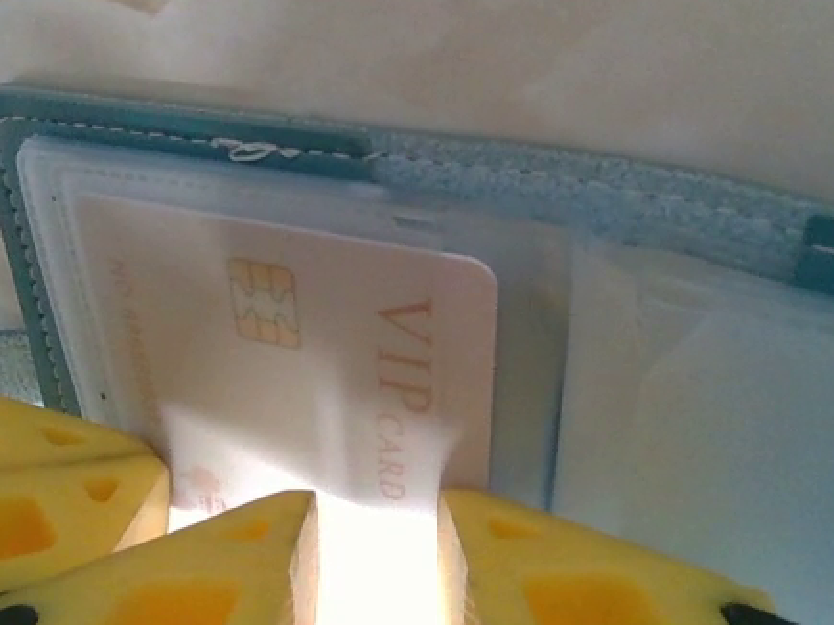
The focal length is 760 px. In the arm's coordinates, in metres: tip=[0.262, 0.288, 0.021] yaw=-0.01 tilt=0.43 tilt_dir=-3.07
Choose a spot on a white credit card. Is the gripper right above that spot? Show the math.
White credit card: at (280, 357)
Where the gripper would land: (390, 508)
Gap right in the image ≈ -0.014 m
Gap up in the image ≈ 0.020 m
Image right, in the arm's axes = (cos(yaw), sin(yaw)) = (cos(-0.01), sin(-0.01)) = (1.000, -0.010)
Image up, in the arm's axes = (-sin(yaw), cos(yaw)) = (0.010, 1.000)
Move = gap right × image right + gap up × image up = -0.014 × (1.000, -0.010) + 0.020 × (0.010, 1.000) = (-0.014, 0.020) m
Goal = tip + move = (0.262, 0.288) + (-0.014, 0.020) = (0.248, 0.308) m
Distance to move = √((-0.014)² + 0.020²) = 0.024 m
Lined up (within 0.02 m)? 0.024 ≥ 0.02, so no
